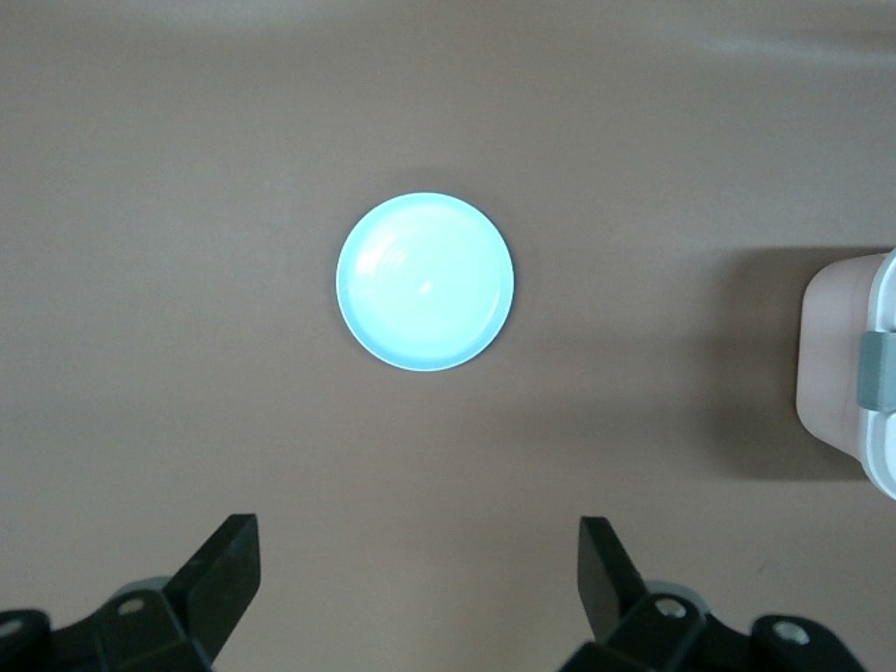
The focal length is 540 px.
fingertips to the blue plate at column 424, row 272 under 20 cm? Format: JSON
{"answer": false}

